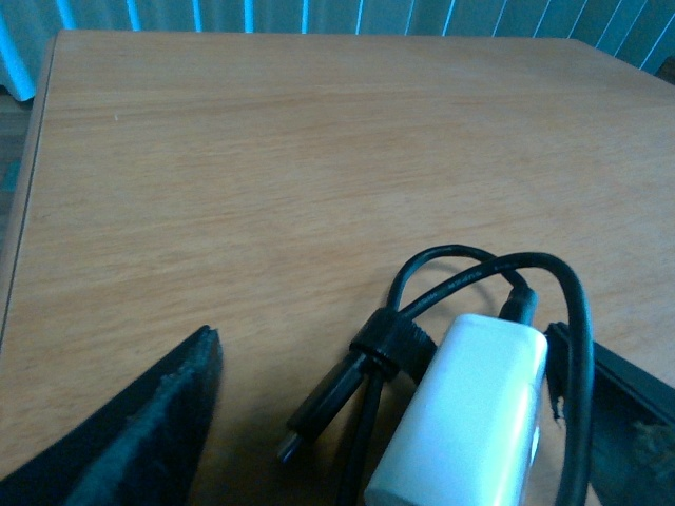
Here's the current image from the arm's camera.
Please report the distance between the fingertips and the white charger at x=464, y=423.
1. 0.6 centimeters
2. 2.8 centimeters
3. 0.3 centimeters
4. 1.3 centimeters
2. 2.8 centimeters

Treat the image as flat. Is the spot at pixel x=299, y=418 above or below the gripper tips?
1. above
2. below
2. below

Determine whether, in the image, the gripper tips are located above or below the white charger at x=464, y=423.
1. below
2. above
2. above

